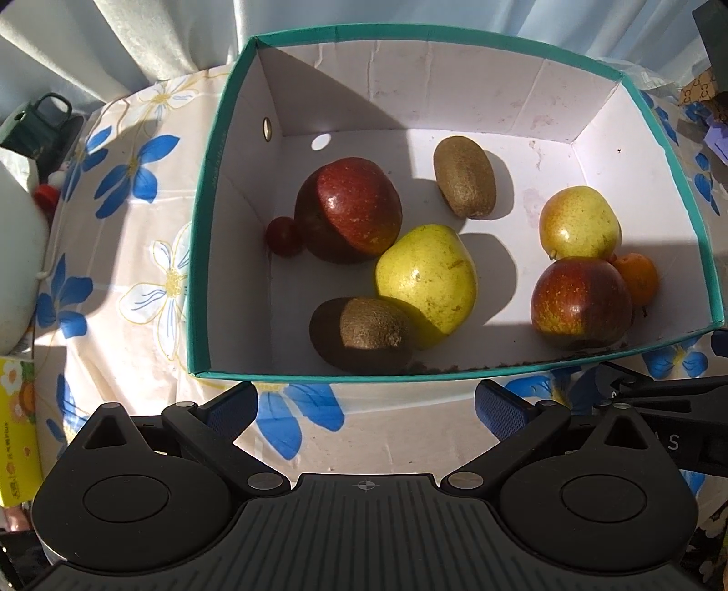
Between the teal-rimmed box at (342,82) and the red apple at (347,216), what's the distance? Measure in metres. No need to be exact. 0.12 metres
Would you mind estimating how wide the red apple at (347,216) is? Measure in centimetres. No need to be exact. 6 centimetres
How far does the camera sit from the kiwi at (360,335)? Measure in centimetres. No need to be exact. 16 centimetres
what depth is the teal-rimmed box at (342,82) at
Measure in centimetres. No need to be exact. 21 centimetres
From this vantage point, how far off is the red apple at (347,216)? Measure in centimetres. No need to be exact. 18 centimetres
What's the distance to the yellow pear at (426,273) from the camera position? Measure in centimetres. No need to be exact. 17 centimetres
